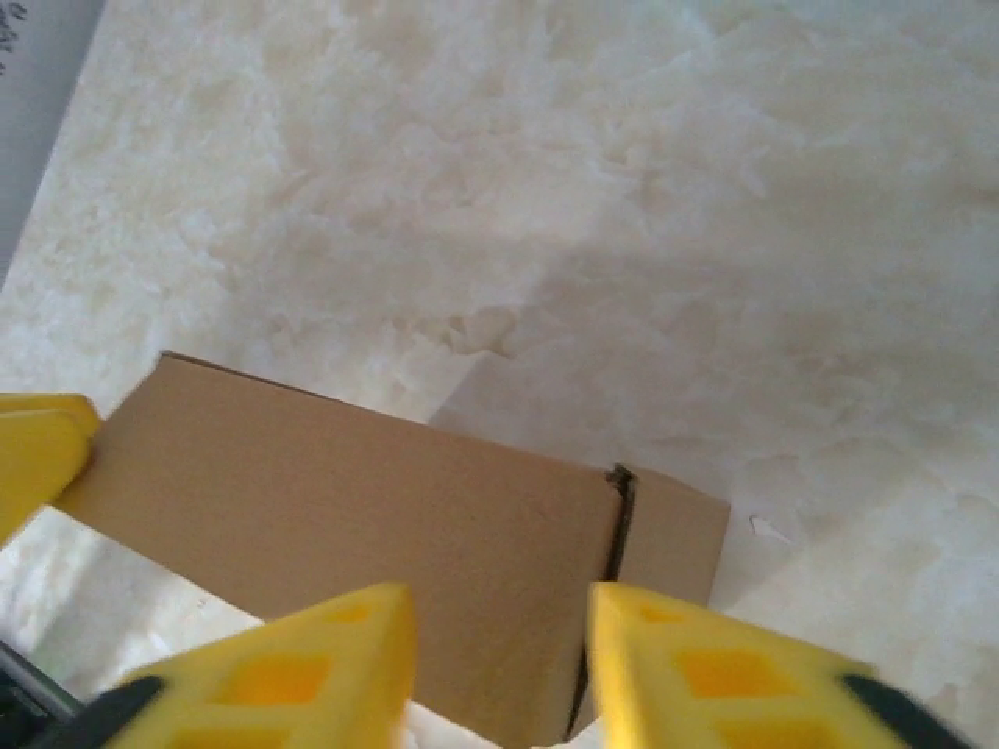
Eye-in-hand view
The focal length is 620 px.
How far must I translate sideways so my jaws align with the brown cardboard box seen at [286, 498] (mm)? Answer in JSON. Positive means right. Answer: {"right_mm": -54}
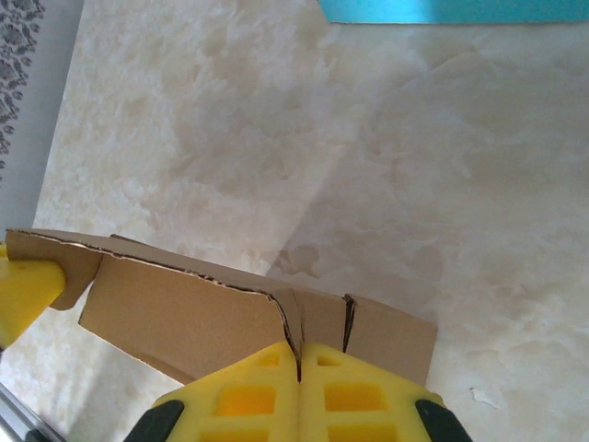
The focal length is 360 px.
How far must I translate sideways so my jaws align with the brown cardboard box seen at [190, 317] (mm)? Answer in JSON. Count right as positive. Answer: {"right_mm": -45}
